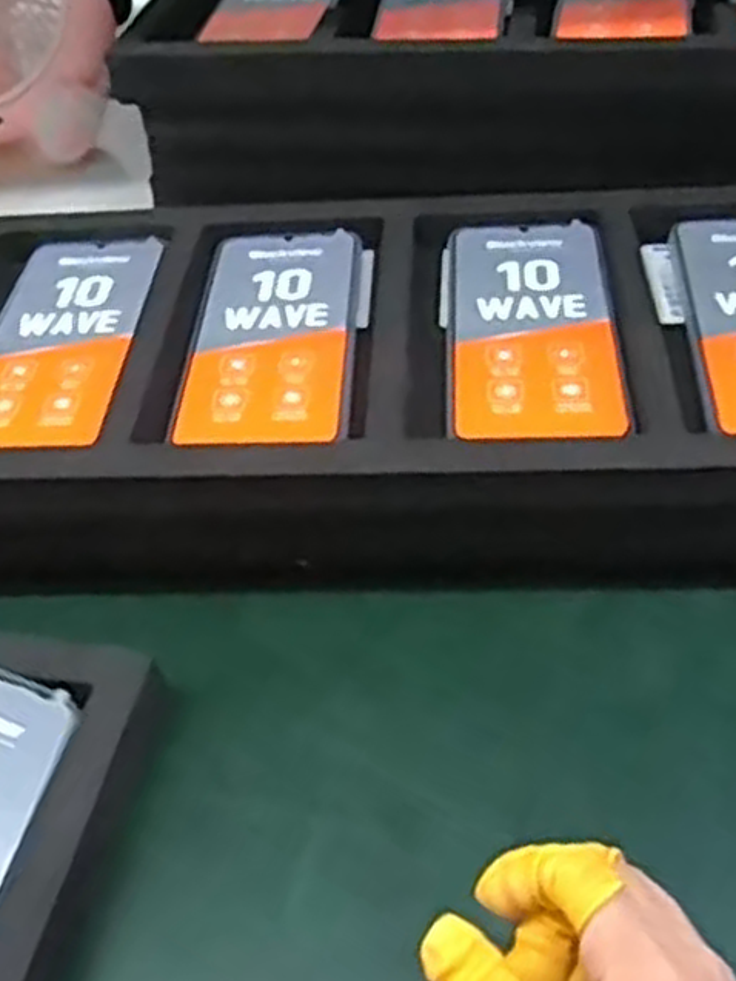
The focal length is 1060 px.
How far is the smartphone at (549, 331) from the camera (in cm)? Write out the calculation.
Opposite edges: (538, 225), (538, 440)
Actual size across the view ≈ 10.3 cm
Size in the image = 440 − 225 = 215 px
Distance = focal length × actual size / size in the image = 1060 × 10.3 / 215 = 50.8 cm
